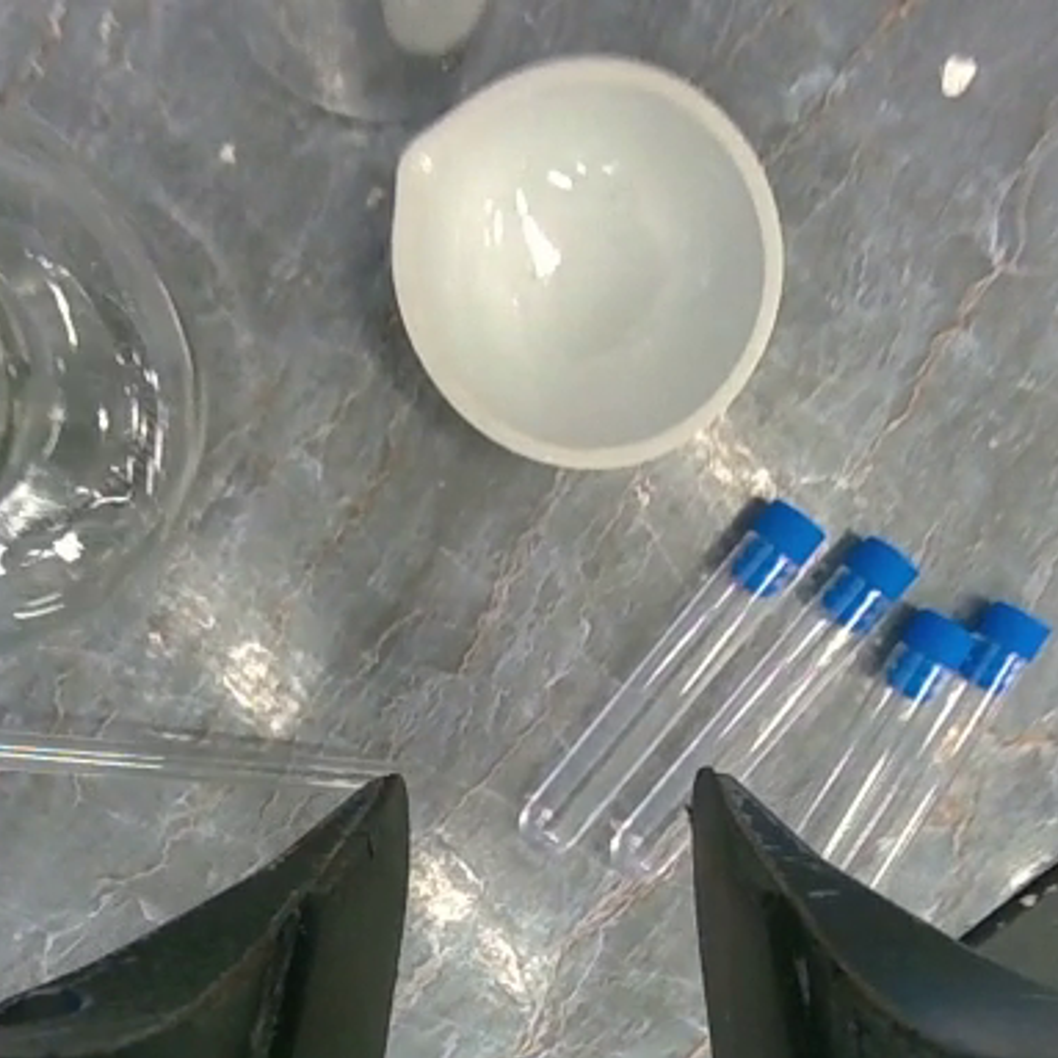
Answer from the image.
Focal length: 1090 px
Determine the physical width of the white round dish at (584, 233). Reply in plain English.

That'd be about 6 cm.

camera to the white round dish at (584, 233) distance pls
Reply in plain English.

Somewhere near 19 cm.

